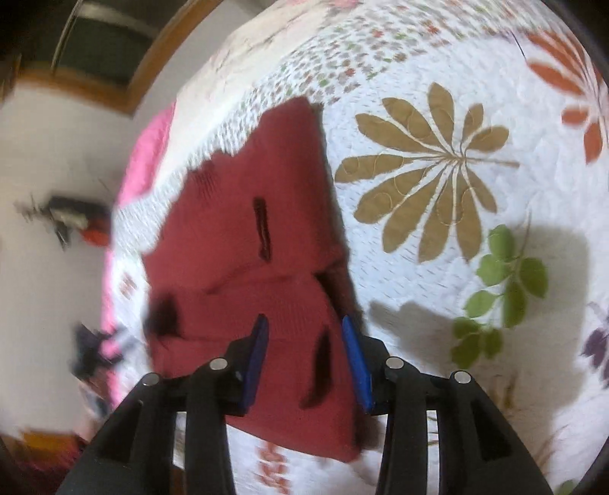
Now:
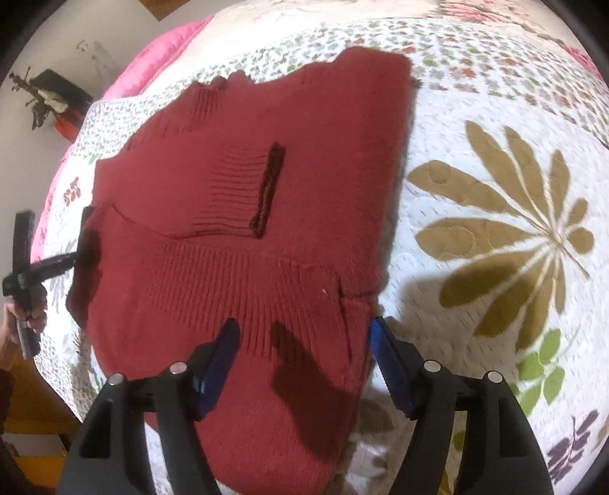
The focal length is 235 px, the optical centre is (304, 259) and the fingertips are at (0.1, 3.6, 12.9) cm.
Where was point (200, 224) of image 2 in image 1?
[230, 270]
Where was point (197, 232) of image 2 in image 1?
[230, 277]
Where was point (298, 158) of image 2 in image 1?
[271, 201]
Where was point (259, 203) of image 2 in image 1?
[261, 240]
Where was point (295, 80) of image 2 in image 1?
[251, 145]
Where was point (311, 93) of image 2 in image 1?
[262, 152]
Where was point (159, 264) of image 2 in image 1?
[214, 307]
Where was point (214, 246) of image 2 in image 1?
[244, 280]
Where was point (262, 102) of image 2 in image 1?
[239, 170]
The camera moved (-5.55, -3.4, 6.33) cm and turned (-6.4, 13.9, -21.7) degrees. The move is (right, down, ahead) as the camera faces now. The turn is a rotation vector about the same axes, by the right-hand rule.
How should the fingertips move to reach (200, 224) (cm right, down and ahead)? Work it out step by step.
Match in image 1: (230, 270)
Lens distortion: too large to triangulate
Depth ≈ 18.5 cm
Right of the camera ≈ -8.9 cm
Down from the camera ≈ -3.0 cm
From the fingertips = (right, down, depth) − fingertips = (-8.9, -3.0, 18.5) − (0.1, 3.6, 12.9) = (-9.0, -6.6, 5.6) cm
Is that point where the fingertips would close? no
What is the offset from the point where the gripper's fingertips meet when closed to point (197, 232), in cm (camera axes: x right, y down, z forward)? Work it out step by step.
Match in image 1: (230, 277)
Lens distortion: too large to triangulate
Depth ≈ 18.4 cm
Right of the camera ≈ -9.1 cm
Down from the camera ≈ -2.3 cm
From the fingertips = (right, down, depth) − fingertips = (-9.1, -2.3, 18.4) − (0.1, 3.6, 12.9) = (-9.2, -5.9, 5.5) cm
Is that point where the fingertips would close? no
